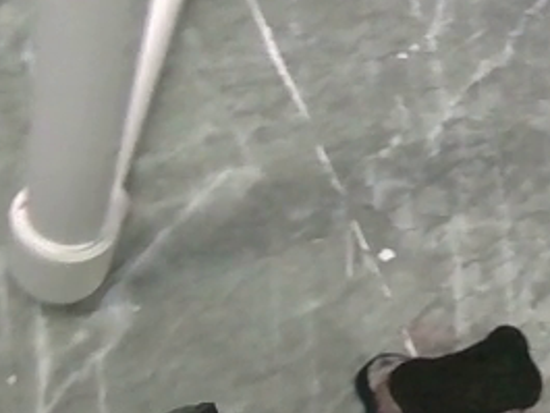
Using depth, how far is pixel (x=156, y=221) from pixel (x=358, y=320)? 9.3 cm.
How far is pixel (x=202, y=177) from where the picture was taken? 41.6 cm.
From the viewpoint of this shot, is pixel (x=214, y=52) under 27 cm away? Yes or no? No.
